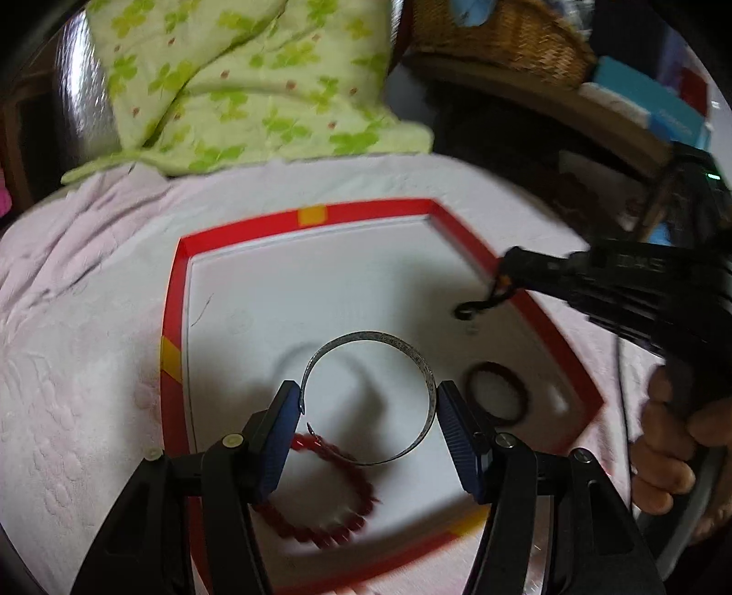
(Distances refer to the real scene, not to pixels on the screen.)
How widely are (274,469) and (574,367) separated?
0.21m

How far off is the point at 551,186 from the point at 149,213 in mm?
910

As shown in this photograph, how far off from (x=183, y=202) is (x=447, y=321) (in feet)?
1.25

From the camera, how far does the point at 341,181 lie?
0.37 meters

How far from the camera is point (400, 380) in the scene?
170 mm

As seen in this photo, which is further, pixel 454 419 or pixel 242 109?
pixel 242 109

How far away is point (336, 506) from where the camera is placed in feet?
0.39

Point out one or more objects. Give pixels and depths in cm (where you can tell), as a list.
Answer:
- red-rimmed tray (274,217): 23.8 cm
- wicker basket (498,32)
- thin silver bangle (393,341)
- green clover-print quilt (238,77)
- dark red ring bracelet (496,396)
- red bead bracelet (334,530)

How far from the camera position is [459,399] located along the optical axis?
103mm

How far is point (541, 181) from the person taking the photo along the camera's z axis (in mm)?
624

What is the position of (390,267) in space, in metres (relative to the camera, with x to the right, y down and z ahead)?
(0.022, -0.040, 0.238)

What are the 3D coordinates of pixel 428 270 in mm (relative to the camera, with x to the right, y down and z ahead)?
(56, -39, 243)

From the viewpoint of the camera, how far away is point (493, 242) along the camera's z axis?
0.31 meters

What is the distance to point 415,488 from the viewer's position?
129 millimetres

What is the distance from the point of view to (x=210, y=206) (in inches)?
12.10

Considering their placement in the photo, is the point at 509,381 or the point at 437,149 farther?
the point at 437,149

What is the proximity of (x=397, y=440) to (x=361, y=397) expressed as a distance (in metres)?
0.03

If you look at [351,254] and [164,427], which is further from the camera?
[351,254]
